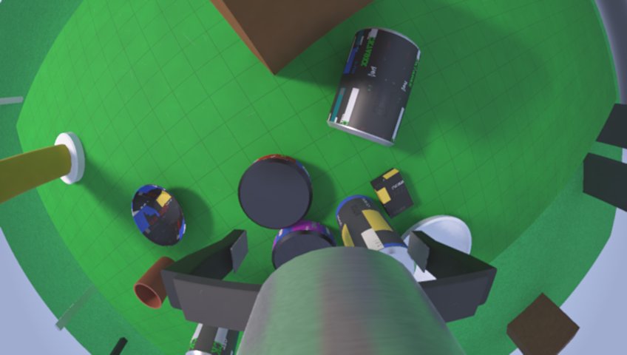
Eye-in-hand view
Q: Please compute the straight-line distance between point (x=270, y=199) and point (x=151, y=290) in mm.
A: 213 millimeters
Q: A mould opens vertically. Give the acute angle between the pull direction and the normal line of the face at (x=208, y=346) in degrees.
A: 90°
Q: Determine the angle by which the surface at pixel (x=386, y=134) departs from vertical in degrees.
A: 65°
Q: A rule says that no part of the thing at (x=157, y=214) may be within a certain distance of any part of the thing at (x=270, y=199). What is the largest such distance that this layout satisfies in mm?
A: 78 millimeters
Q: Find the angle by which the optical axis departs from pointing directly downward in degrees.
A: 15°
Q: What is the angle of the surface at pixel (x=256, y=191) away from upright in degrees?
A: 90°
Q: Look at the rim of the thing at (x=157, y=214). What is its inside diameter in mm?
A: 87 millimeters
